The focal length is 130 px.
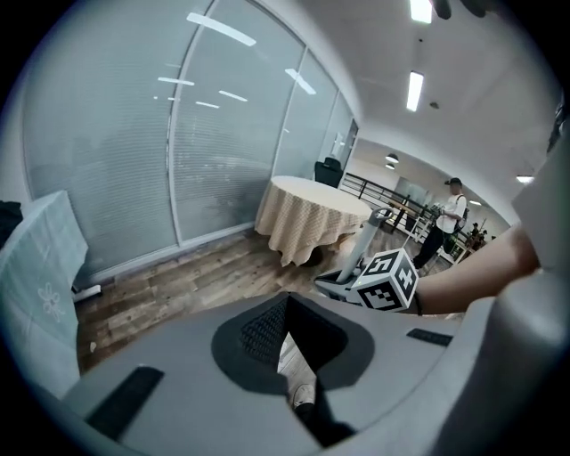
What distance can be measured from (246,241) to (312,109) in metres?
1.95

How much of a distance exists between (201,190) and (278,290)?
1.08 m

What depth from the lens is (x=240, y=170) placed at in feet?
4.07

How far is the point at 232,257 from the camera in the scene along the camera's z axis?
122.9cm

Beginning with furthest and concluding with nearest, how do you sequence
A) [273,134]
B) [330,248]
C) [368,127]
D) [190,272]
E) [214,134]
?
[368,127], [330,248], [273,134], [190,272], [214,134]

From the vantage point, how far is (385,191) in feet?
12.29

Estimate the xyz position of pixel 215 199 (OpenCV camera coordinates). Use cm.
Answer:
(-68.2, -26.0, 117.3)

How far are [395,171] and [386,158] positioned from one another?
56.3 cm

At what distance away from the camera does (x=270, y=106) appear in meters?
1.06

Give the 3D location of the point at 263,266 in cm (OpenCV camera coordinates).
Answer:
(-22.8, 38.5, 124.3)

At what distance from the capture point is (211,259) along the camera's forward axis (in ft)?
3.74

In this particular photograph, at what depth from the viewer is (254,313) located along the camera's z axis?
0.235 ft

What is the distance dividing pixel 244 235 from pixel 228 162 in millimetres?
842

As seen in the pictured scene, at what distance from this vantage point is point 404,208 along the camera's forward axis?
264.6 centimetres

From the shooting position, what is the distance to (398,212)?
3173 mm

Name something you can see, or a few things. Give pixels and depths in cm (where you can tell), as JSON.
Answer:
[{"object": "pole", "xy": [370, 235], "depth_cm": 20.6}, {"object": "person", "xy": [450, 215]}]

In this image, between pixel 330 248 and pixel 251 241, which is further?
pixel 330 248

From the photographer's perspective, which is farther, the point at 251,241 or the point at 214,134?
the point at 251,241
